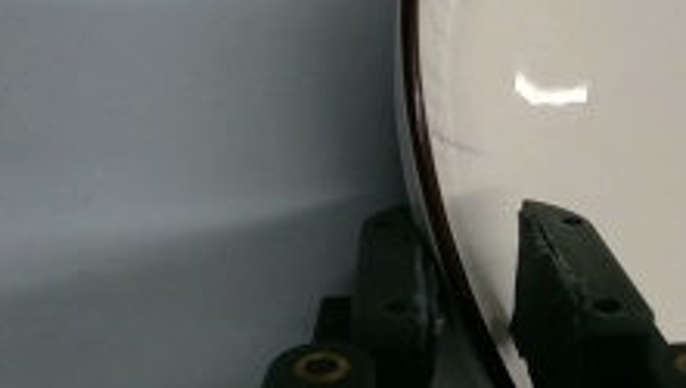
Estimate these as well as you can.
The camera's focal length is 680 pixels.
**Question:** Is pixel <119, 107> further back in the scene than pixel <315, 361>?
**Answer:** yes

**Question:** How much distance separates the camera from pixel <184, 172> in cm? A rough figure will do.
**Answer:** approx. 12 cm

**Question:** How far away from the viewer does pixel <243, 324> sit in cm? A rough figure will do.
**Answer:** approx. 12 cm

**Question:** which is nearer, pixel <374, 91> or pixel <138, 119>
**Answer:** pixel <138, 119>

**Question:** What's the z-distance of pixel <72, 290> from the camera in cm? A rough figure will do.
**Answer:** approx. 11 cm

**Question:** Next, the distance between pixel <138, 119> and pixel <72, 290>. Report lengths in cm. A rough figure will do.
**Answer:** approx. 3 cm

